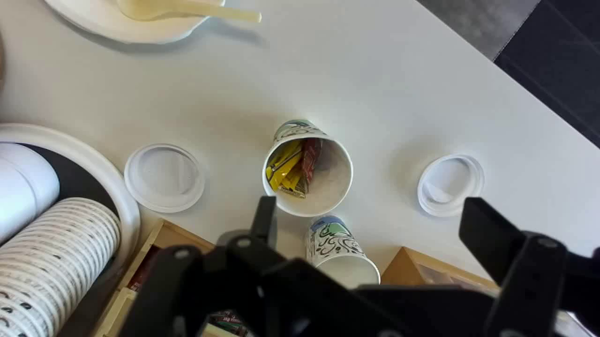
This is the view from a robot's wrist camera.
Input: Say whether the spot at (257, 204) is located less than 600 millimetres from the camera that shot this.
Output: Yes.
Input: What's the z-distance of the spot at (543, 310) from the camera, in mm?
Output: Roughly 78 millimetres.
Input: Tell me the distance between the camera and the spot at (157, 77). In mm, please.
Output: Roughly 385 millimetres.
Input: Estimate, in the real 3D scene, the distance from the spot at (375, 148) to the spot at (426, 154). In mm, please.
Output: Roughly 72 millimetres.
